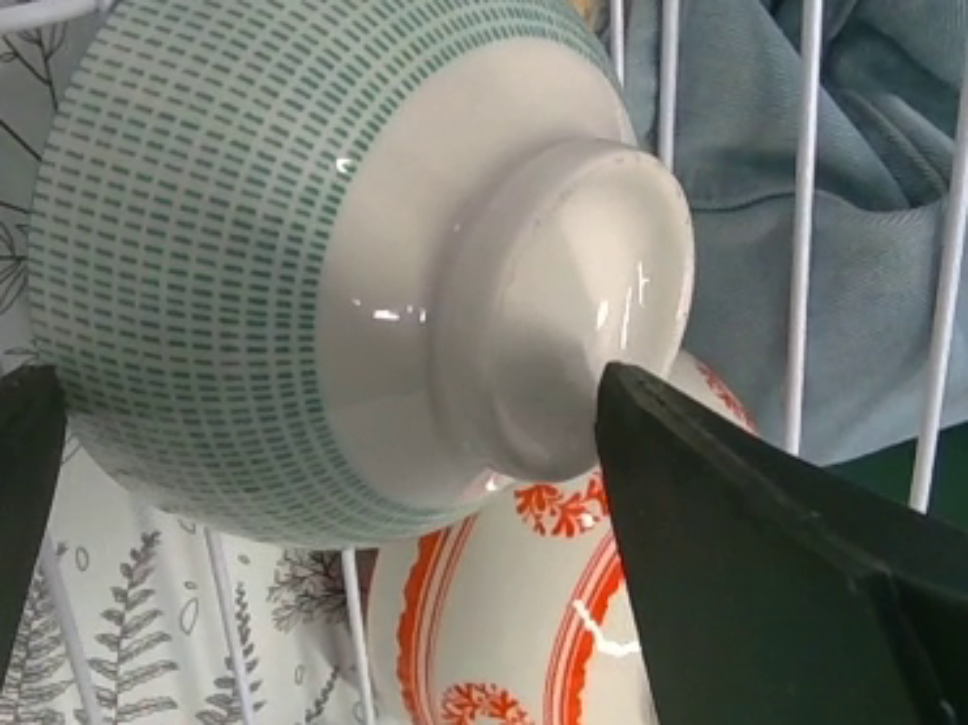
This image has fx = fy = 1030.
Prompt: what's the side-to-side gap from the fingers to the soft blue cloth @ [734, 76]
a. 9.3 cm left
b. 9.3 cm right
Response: b

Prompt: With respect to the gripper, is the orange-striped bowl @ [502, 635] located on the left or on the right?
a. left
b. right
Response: b

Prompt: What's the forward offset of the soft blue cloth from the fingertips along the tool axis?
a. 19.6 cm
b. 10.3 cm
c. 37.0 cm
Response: b

